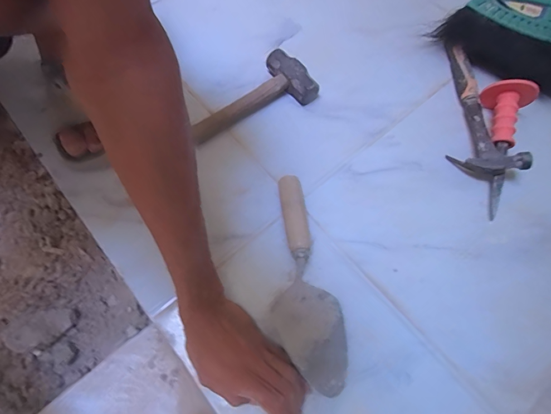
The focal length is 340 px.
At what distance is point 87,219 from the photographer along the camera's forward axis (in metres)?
0.492

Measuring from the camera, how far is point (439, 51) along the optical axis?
0.620m

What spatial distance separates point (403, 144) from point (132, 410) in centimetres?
53.1

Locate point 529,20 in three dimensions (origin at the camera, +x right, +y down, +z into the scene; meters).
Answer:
(0.448, -0.327, 0.591)

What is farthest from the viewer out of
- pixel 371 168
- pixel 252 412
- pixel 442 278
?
pixel 371 168

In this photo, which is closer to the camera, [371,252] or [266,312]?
[266,312]

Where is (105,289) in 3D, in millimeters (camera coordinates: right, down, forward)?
(-248, 120, 506)

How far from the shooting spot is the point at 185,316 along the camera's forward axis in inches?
15.45

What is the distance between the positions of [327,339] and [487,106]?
46.8 centimetres

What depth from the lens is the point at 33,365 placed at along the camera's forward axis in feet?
1.576

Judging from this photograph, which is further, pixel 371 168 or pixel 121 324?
pixel 371 168

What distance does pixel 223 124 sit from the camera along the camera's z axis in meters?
0.547

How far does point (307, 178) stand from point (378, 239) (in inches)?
5.46

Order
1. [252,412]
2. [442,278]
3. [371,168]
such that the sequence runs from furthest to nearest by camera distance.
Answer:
[371,168], [442,278], [252,412]

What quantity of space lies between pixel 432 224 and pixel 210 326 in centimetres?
34.1

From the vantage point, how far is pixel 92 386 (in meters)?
0.429

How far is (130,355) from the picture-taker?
0.443 m

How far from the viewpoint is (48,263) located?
1.732 ft

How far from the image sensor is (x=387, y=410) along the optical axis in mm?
403

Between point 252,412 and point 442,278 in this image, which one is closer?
point 252,412

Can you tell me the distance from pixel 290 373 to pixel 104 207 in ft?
1.133

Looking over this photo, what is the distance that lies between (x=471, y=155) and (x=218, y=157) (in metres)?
0.387

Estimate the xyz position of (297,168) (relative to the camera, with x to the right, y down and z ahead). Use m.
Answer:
(0.035, -0.060, 0.533)
